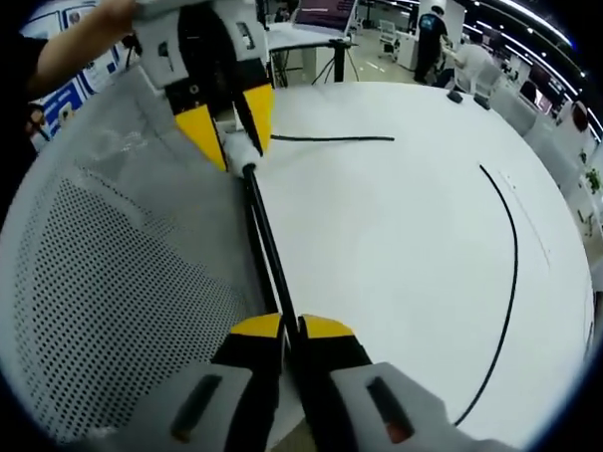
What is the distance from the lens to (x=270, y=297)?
22.5 cm

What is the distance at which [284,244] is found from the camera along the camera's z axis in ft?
0.809

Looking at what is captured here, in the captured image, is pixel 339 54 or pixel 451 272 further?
pixel 339 54

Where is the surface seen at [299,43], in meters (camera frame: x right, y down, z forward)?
(-0.001, -0.437, 0.362)

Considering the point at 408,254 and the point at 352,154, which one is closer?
the point at 408,254

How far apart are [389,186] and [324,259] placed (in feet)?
0.504

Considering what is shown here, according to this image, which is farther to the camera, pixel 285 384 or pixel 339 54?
pixel 339 54

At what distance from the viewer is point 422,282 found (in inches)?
8.55

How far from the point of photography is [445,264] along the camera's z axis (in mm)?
227

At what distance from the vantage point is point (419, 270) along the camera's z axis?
0.738 ft

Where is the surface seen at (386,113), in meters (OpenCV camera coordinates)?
(0.201, -0.264, 0.415)

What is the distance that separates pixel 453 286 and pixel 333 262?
0.166 meters

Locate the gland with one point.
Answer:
[237, 157]

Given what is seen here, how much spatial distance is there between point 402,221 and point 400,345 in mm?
159

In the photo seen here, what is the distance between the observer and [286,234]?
0.831 ft

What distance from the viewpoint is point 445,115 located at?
1.445 feet

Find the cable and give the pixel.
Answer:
(265, 241)

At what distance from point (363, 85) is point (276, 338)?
0.659 meters

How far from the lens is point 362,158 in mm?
324
